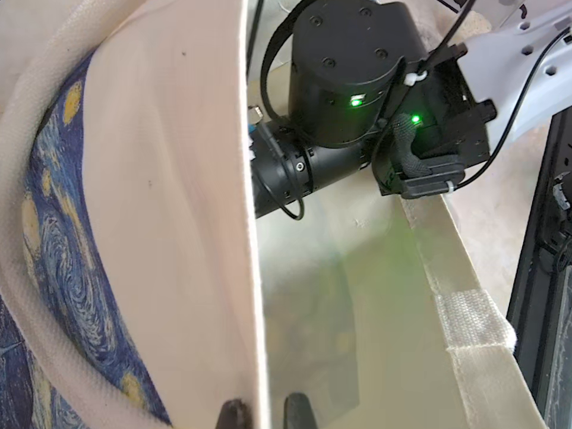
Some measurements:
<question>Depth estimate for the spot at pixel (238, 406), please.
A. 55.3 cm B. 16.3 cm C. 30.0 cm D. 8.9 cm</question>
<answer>D. 8.9 cm</answer>
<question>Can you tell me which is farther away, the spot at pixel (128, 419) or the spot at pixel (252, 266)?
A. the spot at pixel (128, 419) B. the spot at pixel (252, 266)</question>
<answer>A. the spot at pixel (128, 419)</answer>
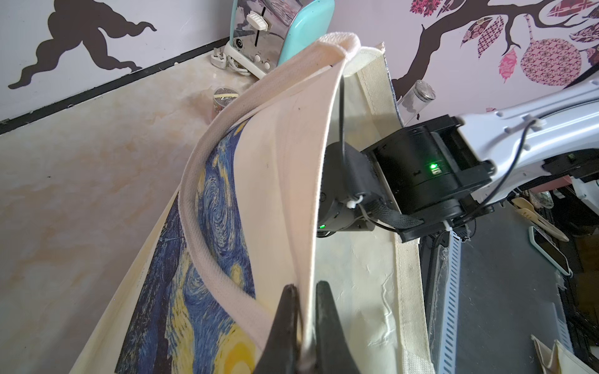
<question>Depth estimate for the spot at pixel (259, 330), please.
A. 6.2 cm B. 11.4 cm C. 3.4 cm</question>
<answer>B. 11.4 cm</answer>
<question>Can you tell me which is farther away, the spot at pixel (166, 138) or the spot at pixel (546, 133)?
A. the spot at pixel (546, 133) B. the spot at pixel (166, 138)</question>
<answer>B. the spot at pixel (166, 138)</answer>
